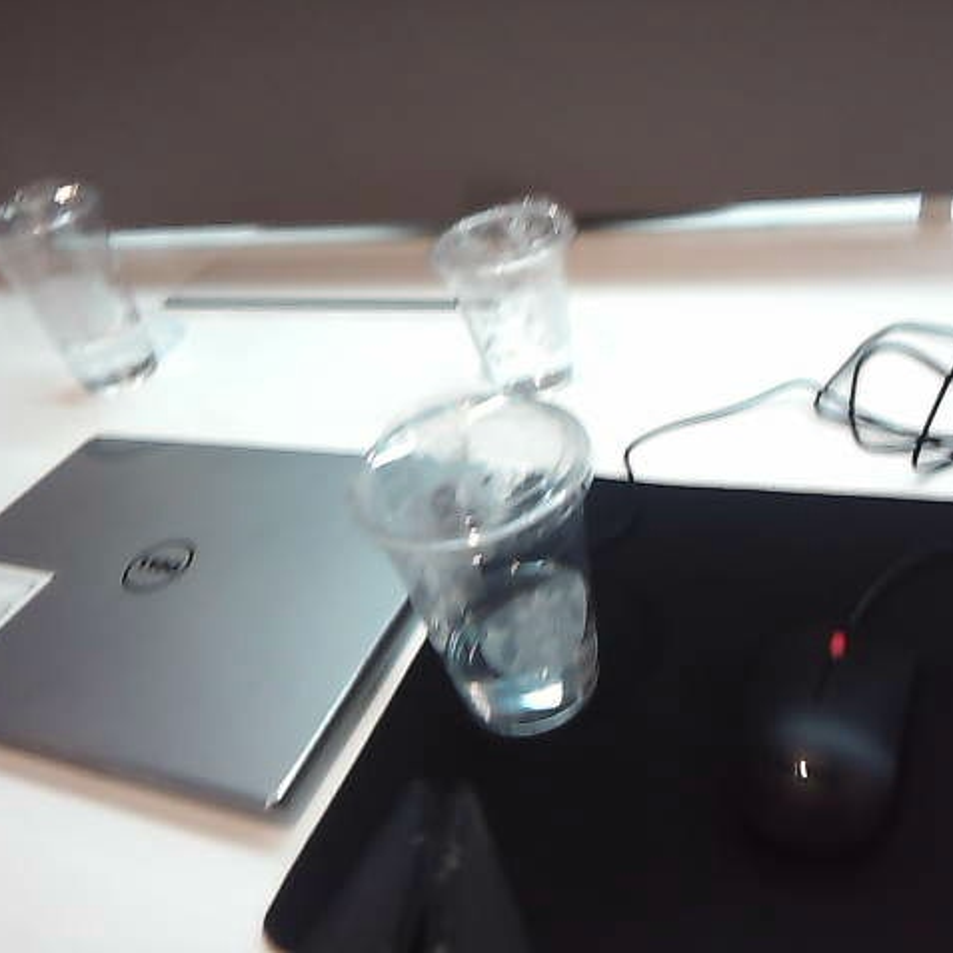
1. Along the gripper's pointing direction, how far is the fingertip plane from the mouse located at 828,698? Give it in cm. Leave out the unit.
18.8
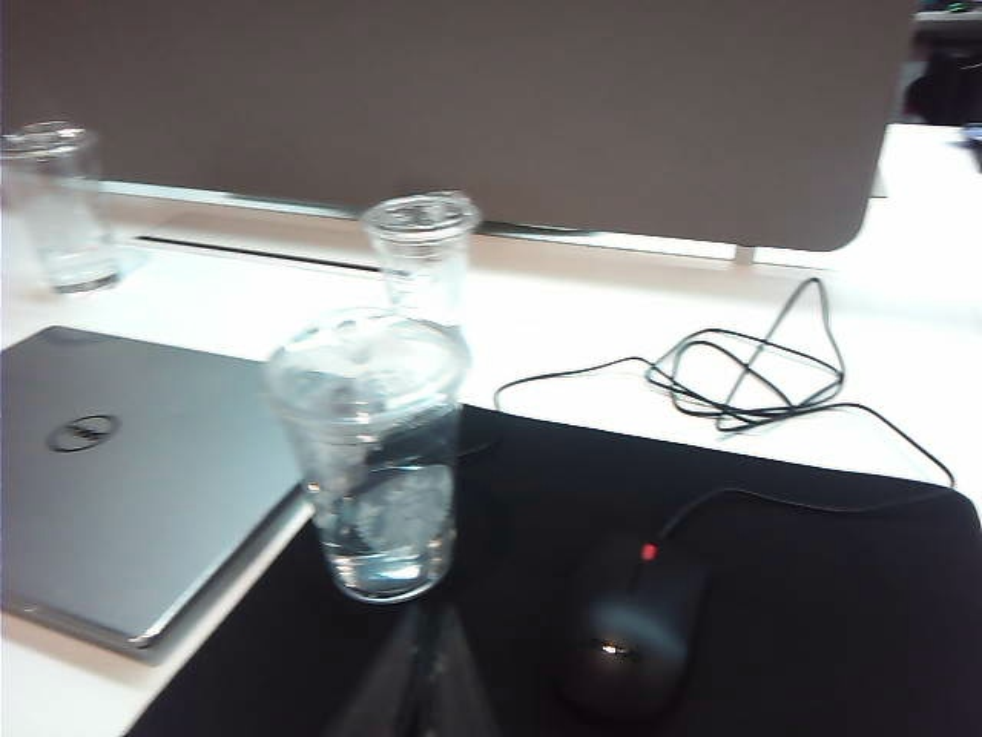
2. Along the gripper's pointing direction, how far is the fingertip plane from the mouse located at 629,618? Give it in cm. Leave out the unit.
14.0
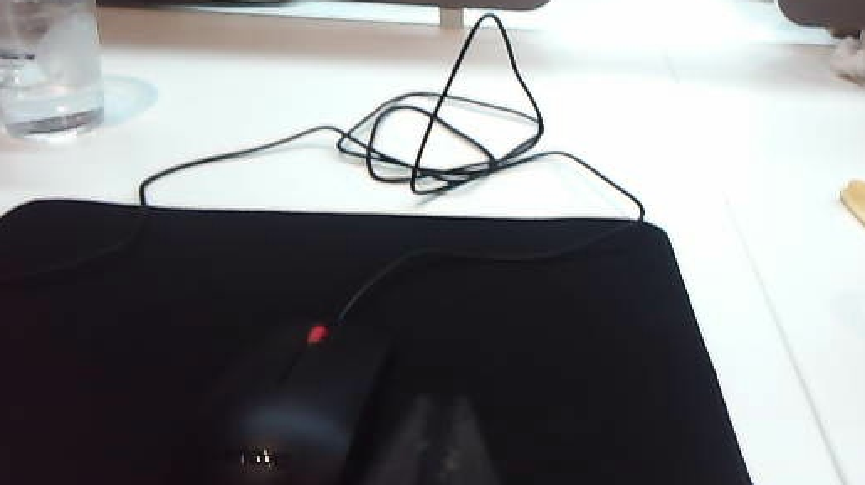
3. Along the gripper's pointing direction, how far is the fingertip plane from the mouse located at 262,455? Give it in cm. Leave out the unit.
9.5
